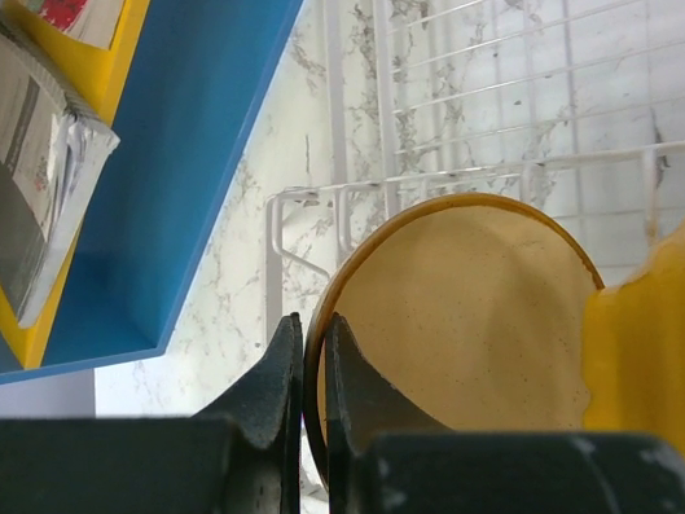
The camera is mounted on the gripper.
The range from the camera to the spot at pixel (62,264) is 385mm.
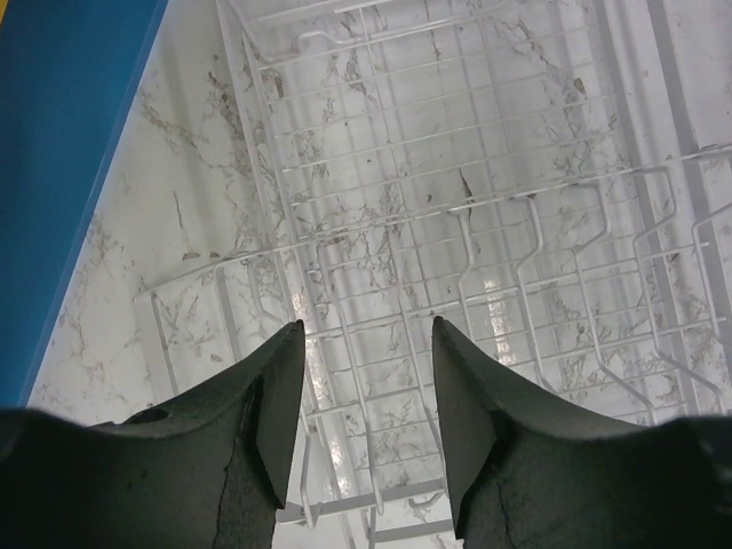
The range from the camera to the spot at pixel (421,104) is 375mm.
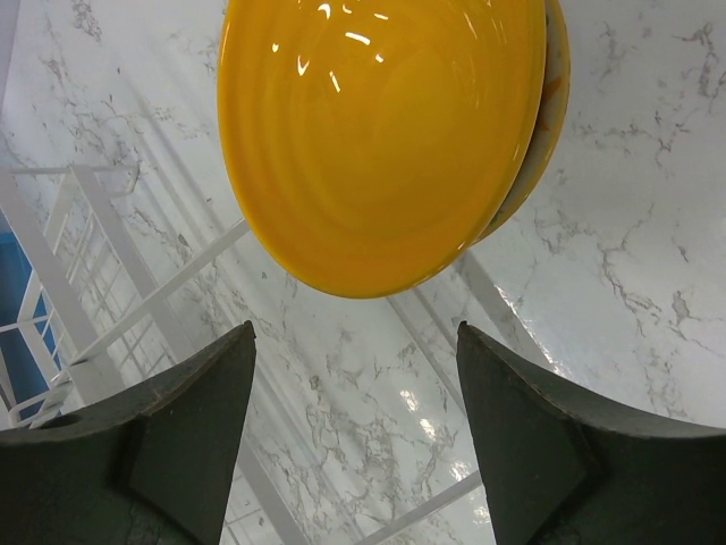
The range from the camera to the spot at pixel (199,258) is 349mm.
